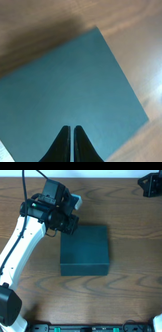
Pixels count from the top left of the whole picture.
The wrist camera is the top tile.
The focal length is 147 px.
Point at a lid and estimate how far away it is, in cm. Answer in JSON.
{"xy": [57, 90], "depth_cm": 20.5}
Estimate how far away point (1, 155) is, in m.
0.26
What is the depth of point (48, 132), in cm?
19.8
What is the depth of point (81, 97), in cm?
21.6
